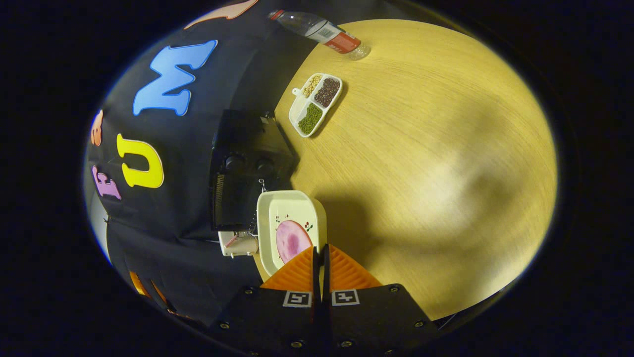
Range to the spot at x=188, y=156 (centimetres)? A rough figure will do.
48
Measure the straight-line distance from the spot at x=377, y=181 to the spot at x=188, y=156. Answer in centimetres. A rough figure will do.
68
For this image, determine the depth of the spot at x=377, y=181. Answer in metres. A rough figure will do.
0.20
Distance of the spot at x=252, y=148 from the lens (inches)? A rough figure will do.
11
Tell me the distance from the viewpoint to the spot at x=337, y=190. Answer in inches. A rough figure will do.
10
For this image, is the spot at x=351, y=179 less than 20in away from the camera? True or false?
True
